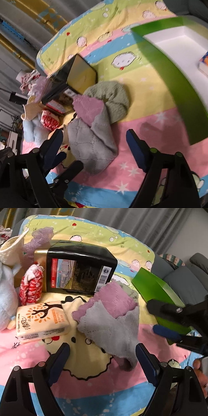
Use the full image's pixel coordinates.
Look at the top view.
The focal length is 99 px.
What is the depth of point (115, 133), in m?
0.170
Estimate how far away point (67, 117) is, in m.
0.280
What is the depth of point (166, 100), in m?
0.137
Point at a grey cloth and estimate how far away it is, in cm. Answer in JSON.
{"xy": [93, 141], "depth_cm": 15.9}
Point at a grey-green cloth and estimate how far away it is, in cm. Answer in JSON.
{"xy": [111, 96], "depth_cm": 16.9}
